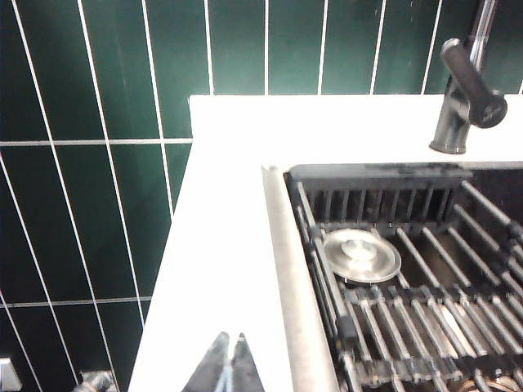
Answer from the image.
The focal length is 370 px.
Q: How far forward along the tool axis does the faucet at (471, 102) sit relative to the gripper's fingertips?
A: about 35.1 centimeters
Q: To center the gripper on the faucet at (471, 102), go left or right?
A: right
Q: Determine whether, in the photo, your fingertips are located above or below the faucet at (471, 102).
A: below
